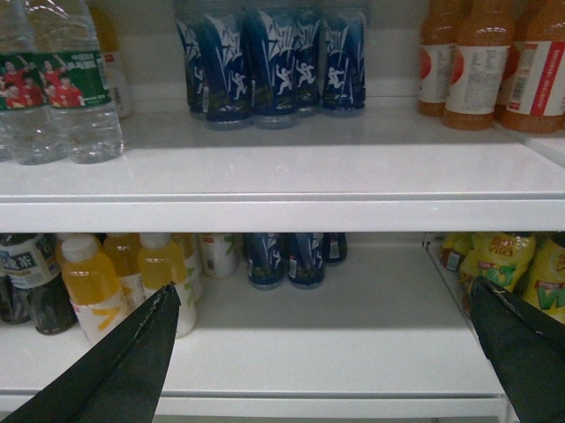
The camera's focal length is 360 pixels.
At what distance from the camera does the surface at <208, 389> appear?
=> 49.1cm.
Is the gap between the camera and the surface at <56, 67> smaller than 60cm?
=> Yes.
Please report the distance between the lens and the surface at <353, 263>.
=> 72.8cm.
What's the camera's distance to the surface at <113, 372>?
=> 6.7cm.
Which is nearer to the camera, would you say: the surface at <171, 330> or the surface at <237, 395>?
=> The surface at <171, 330>.
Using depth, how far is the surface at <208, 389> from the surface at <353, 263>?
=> 37.0cm.
